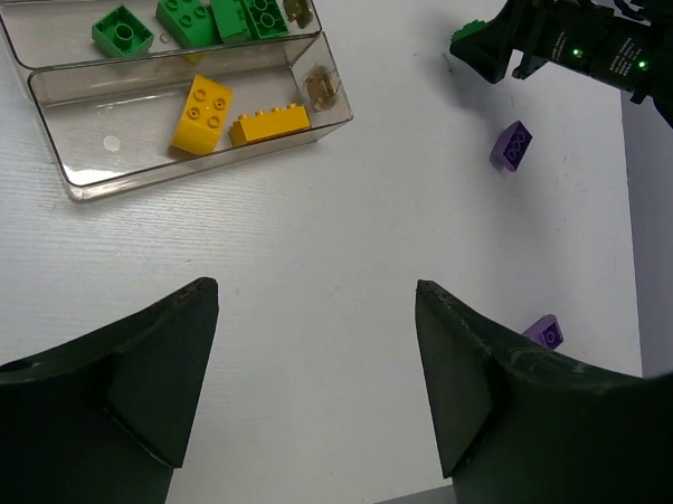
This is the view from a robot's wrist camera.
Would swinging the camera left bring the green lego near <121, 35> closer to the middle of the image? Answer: yes
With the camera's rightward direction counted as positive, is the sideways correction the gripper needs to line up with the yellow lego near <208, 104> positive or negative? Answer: negative
